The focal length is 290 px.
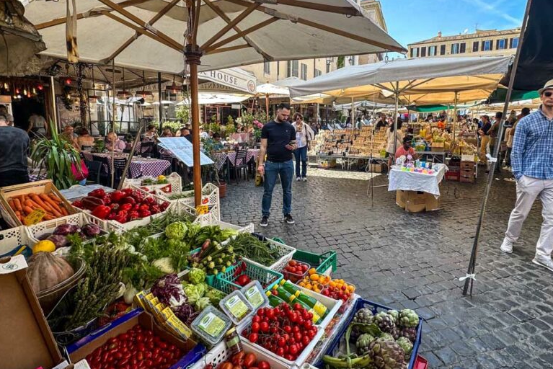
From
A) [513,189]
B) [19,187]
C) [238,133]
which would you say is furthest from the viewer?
[238,133]

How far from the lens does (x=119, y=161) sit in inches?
307

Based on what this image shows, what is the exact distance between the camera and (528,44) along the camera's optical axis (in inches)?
105

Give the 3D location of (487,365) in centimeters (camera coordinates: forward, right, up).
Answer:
(241, 182, -154)

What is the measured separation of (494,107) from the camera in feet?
84.1

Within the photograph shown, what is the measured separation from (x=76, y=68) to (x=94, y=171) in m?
3.66

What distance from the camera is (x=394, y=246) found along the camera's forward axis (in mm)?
4715

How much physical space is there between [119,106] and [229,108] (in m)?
8.02

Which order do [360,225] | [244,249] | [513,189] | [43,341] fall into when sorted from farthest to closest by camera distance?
[513,189] > [360,225] > [244,249] > [43,341]

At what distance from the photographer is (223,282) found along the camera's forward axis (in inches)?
108

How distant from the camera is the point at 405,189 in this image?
6.23 m

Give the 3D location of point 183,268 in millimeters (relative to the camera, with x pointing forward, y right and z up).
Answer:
(2793, -826, -752)

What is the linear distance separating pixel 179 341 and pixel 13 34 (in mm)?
1982

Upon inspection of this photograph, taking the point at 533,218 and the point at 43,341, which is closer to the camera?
the point at 43,341

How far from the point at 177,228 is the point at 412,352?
7.97 ft

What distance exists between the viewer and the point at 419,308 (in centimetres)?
315

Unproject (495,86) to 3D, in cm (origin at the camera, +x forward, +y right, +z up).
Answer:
(729, 608, 274)

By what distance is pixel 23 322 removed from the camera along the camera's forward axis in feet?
4.84

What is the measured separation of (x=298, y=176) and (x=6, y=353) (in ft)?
28.6

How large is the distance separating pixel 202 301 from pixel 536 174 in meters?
4.51

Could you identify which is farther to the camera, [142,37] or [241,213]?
[241,213]

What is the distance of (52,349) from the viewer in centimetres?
150
